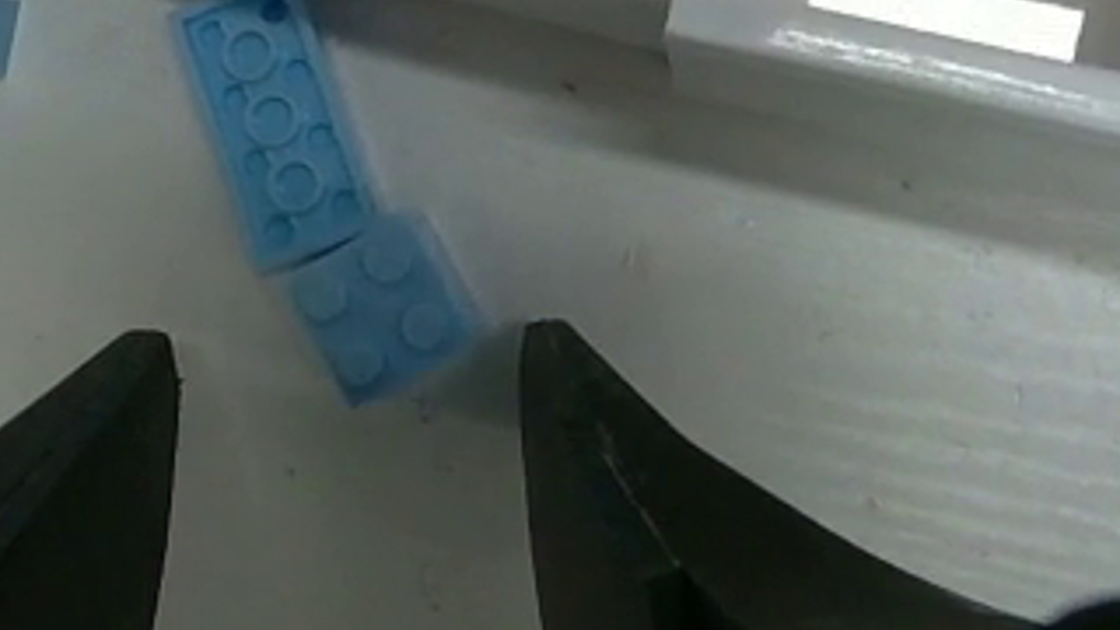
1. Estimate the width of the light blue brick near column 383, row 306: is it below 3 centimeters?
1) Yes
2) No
1) Yes
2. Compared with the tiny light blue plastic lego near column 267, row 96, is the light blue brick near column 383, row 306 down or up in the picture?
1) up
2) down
2) down
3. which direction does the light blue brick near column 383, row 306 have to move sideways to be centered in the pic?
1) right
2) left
1) right
